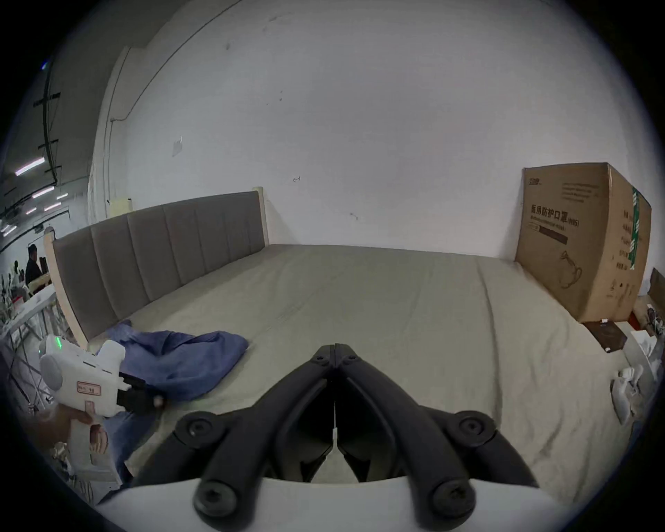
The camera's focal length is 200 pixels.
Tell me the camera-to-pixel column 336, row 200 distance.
1.037 m
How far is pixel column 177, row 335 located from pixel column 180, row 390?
0.180 m
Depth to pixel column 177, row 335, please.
0.364 m
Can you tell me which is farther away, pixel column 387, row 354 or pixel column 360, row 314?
pixel column 360, row 314
